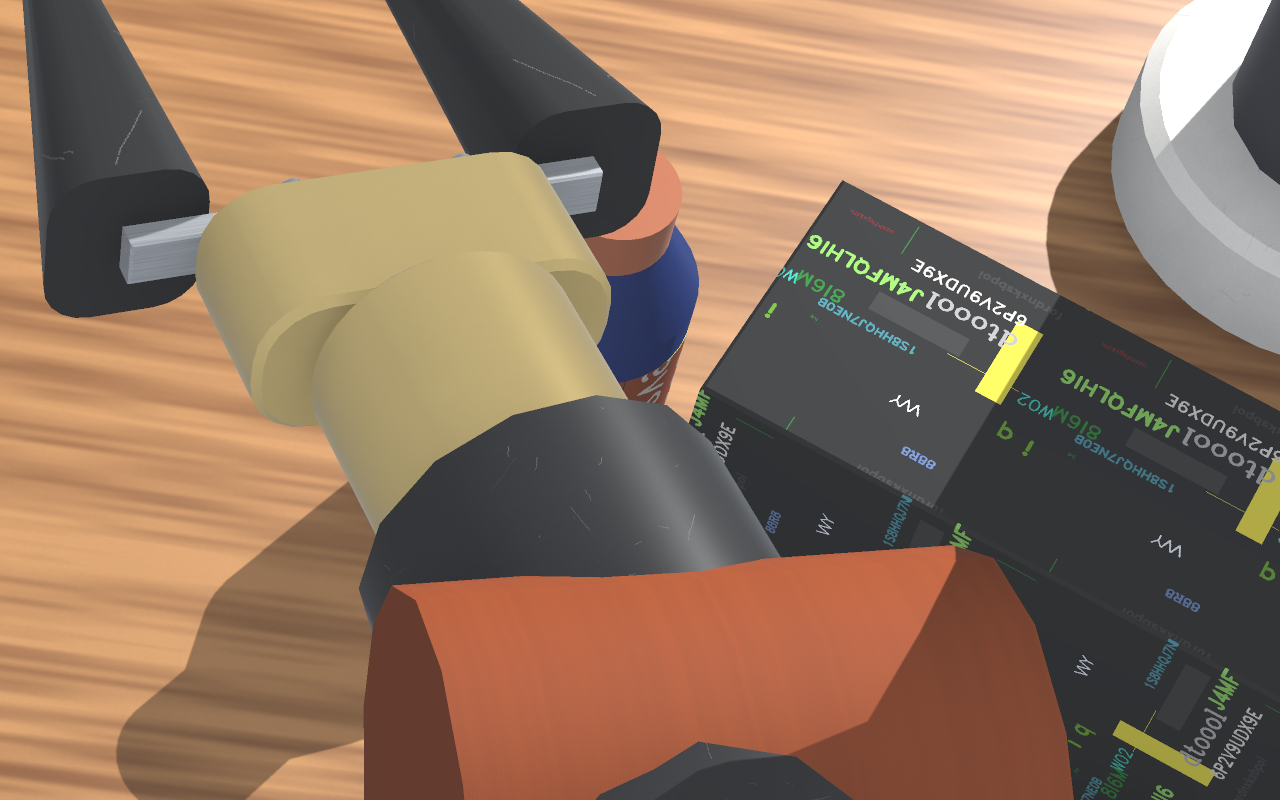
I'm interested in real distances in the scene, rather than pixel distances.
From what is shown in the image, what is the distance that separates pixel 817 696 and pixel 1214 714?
0.177 metres

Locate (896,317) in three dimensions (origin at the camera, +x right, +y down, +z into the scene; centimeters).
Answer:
(5.2, -1.7, 75.3)

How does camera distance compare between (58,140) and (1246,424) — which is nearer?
(58,140)

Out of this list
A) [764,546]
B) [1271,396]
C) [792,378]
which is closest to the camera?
[764,546]

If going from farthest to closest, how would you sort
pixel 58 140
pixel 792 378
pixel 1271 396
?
1. pixel 1271 396
2. pixel 792 378
3. pixel 58 140

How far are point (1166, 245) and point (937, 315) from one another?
21.3cm

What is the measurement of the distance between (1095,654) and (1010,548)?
0.029 meters

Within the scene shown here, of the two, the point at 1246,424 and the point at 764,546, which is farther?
the point at 1246,424

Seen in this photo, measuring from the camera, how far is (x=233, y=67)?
3.124 ft

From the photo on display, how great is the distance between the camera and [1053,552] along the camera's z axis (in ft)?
2.381

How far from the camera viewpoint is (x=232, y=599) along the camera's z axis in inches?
33.85

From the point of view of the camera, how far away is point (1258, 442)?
751 millimetres

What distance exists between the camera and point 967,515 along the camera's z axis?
727mm

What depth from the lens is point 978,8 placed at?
39.77 inches

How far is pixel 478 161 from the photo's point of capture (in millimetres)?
700

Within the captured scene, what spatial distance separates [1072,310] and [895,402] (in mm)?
48

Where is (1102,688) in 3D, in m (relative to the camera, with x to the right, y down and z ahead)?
(0.092, 0.057, 0.739)

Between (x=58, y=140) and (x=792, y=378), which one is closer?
(x=58, y=140)

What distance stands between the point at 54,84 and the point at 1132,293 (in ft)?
1.153

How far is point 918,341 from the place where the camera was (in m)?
0.750

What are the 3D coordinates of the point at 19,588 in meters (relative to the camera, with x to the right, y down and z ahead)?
(-0.142, 0.043, 0.852)

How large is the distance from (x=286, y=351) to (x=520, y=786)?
13.9cm

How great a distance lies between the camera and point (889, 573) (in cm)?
59.8
